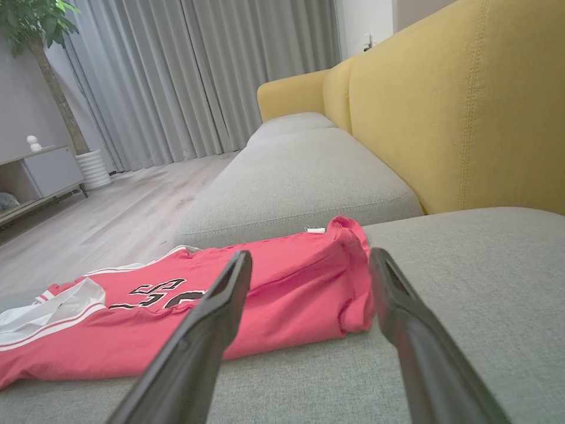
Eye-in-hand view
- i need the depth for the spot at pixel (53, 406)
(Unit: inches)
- roughly 8.5 inches
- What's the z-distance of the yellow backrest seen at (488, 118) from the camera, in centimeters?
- roughly 45.0 centimeters
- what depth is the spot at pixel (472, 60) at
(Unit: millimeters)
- roughly 441 millimeters
